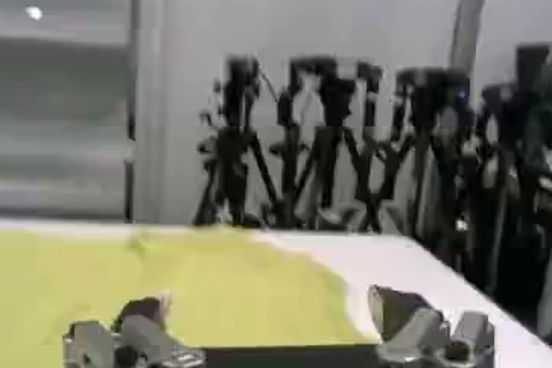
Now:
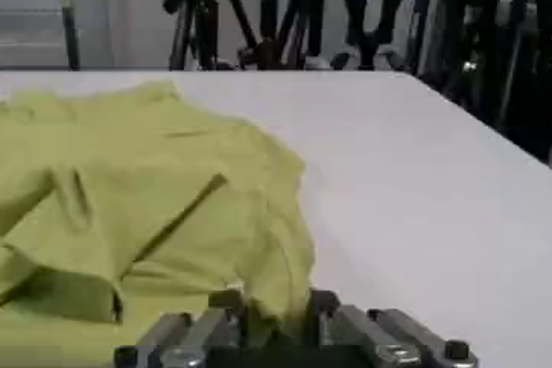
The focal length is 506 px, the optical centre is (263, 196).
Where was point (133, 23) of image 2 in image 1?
[166, 173]
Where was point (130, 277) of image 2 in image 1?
out of view
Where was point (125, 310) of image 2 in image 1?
out of view
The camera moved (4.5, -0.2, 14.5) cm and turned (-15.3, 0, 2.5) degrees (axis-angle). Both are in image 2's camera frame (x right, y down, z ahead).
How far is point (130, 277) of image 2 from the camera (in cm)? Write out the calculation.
Same point in image 1: out of view, so can't triangulate
Depth ≈ 24.0 cm
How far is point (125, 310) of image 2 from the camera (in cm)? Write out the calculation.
Same point in image 1: out of view, so can't triangulate
Depth ≈ 22.7 cm
